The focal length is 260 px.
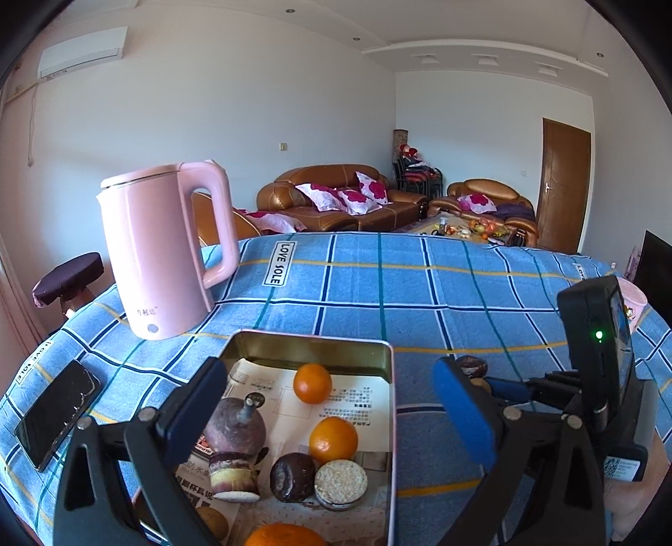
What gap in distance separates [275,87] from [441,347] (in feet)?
9.565

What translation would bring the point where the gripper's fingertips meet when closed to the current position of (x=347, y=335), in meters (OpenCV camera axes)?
(0.022, 0.022, 0.164)

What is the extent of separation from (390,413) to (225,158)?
2.470m

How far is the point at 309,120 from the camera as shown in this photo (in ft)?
8.401

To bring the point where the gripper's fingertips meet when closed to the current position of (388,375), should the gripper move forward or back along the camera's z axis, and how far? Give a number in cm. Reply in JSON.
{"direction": "forward", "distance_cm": 8.8}

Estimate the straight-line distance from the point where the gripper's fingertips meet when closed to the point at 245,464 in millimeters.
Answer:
98

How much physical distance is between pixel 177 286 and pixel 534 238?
352.1cm

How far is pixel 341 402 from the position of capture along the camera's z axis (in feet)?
0.697

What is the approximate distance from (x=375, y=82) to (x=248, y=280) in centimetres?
435.2

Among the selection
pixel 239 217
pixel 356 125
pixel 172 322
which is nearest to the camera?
pixel 172 322

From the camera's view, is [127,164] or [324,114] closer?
[127,164]

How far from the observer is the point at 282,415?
20.1 centimetres

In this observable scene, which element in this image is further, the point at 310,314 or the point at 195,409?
the point at 310,314

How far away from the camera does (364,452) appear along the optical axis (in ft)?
0.547

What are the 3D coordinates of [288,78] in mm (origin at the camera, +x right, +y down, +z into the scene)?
(-441, -2316, 2126)

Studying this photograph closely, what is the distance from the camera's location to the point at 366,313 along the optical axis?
1.070ft

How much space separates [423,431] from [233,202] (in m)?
2.488

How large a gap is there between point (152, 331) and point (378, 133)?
13.925 ft

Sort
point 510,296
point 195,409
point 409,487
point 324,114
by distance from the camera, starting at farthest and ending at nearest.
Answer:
point 324,114 → point 510,296 → point 409,487 → point 195,409

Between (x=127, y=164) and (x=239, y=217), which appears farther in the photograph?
(x=127, y=164)

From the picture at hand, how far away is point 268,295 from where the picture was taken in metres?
0.363

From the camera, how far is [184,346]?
0.896ft

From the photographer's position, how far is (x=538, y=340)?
0.840 ft

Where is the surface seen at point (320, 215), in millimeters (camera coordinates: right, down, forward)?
(-64, -587, 2044)

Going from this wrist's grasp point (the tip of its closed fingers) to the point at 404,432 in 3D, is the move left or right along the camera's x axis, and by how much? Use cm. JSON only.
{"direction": "right", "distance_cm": 6.3}

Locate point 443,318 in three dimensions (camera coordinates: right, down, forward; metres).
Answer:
(0.149, 0.041, 0.308)

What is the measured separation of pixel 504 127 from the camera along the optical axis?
8.818 feet
